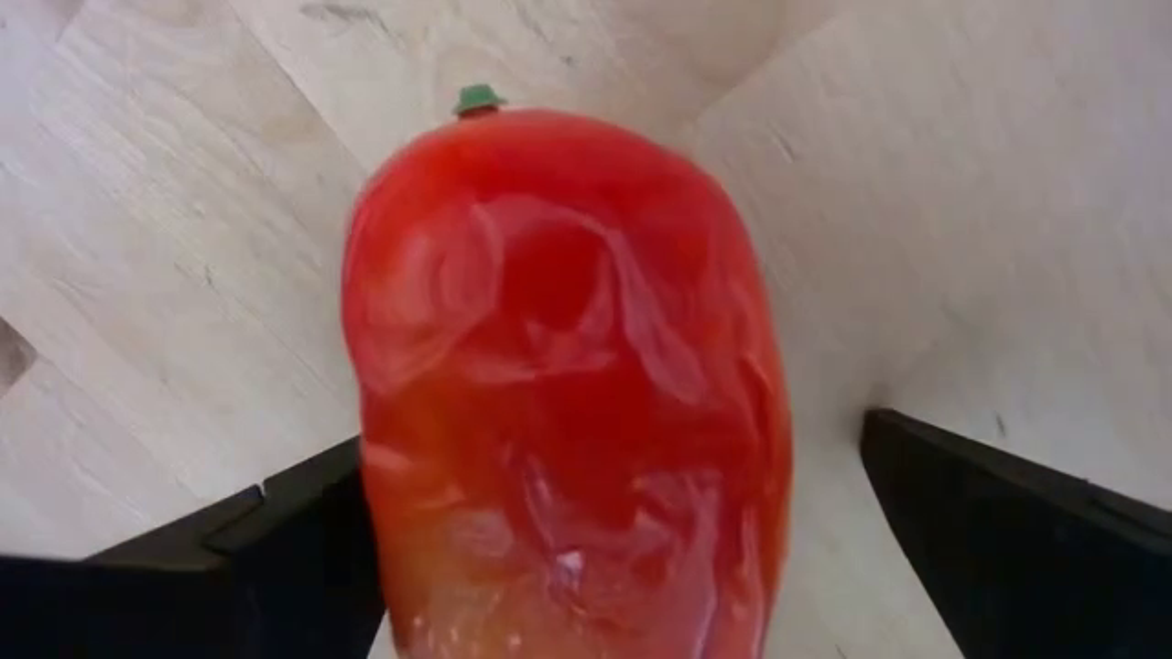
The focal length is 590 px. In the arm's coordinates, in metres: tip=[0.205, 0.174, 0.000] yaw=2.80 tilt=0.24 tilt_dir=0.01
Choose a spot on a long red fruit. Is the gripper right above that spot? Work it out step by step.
Long red fruit: pixel (579, 454)
Spot straight below the gripper: (646, 431)
Error right in the image ~ -0.004 m
Error up in the image ~ 0.021 m (measured in the arm's xy plane; from this camera angle, the point appears below the landing spot)
Image right, in the arm's axes = (cos(yaw), sin(yaw)) = (cos(2.80), sin(2.80)) = (-0.942, 0.335)
Image up, in the arm's axes = (-sin(yaw), cos(yaw)) = (-0.335, -0.942)
Move = error right * image right + error up * image up = -0.004 * (-0.942, 0.335) + 0.021 * (-0.335, -0.942) = (-0.003, -0.021) m
New position = tip + move = (0.205, 0.174) + (-0.003, -0.021) = (0.202, 0.153) m
Distance to move = sqrt((-0.003)**2 + (-0.021)**2) = 0.021 m
Lined up (within 0.02 m)? 0.021 >= 0.02, so no
